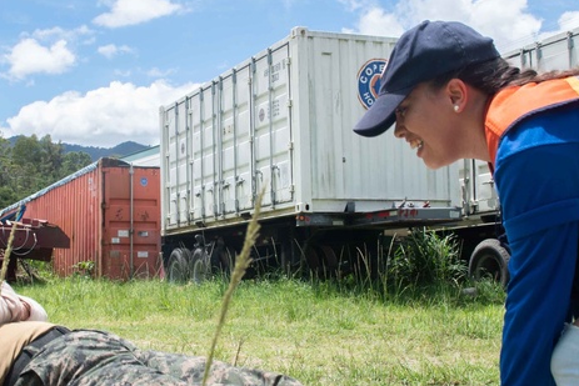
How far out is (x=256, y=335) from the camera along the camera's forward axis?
710 centimetres

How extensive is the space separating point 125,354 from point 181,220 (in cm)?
1216

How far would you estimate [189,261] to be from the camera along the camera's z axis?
1411 cm

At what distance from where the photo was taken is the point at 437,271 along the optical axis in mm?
9690

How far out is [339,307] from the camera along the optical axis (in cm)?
878

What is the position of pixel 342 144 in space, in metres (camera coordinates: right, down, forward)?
(0.64, -0.59, 10.95)

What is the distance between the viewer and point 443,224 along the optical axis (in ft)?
36.1

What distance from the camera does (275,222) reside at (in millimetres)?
11753

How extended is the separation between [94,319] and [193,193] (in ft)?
19.3

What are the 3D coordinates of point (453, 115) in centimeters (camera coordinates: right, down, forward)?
(38, -18, 209)

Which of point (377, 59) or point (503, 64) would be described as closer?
point (503, 64)

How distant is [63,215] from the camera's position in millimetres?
22646

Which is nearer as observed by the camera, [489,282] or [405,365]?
[405,365]

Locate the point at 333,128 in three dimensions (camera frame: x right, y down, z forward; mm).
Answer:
(531, -789, 10921)

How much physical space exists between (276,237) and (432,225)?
2.04m

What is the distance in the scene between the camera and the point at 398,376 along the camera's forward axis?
502 cm

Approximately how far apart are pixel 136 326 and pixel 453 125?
6.06 meters

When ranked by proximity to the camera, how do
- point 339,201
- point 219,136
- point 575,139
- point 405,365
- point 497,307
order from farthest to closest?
point 219,136
point 339,201
point 497,307
point 405,365
point 575,139

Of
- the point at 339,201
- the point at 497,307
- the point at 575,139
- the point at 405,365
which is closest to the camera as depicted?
the point at 575,139

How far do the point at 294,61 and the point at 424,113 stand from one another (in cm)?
895

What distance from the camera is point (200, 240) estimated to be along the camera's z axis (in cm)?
1413

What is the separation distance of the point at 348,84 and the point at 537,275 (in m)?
9.38
